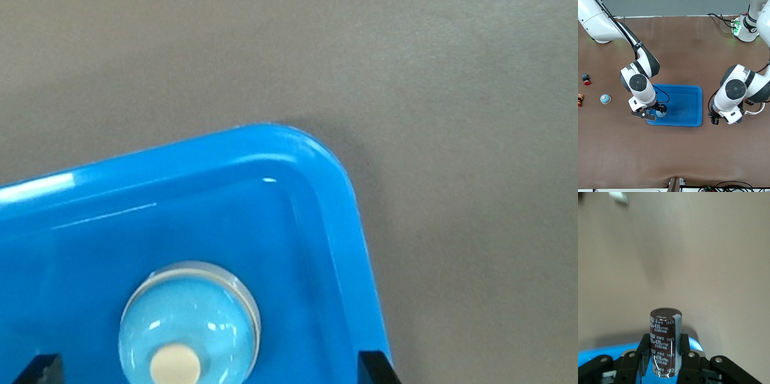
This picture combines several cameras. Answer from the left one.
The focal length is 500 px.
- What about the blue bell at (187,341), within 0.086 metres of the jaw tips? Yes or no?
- yes
